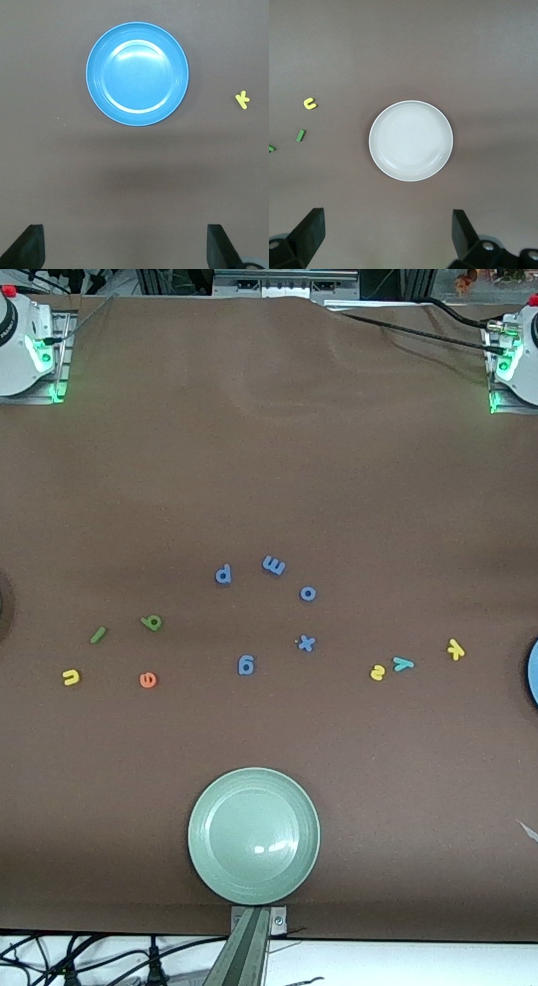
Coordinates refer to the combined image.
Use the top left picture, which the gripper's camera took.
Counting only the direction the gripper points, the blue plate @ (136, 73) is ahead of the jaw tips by 395 millimeters.
